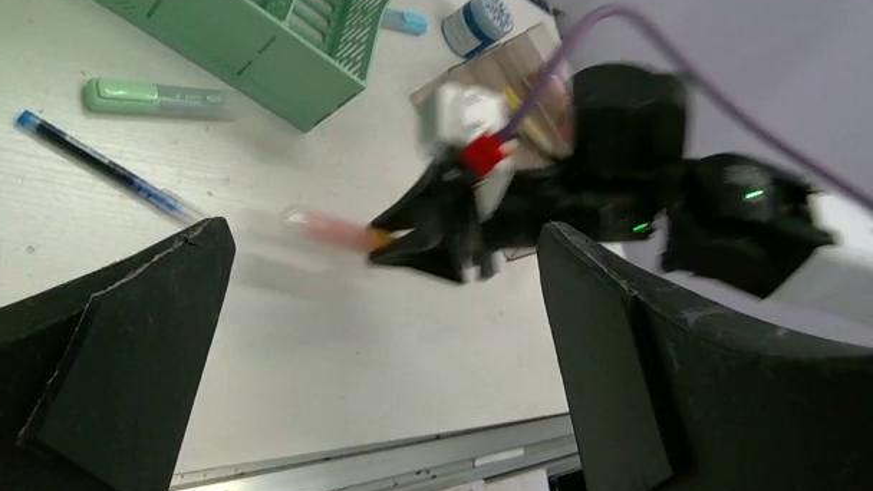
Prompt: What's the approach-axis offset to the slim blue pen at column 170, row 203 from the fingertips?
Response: Looks like 15.1 centimetres.

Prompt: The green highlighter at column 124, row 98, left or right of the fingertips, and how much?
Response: From here, 19.2 centimetres to the left.

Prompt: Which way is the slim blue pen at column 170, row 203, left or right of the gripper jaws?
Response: Hmm, left.

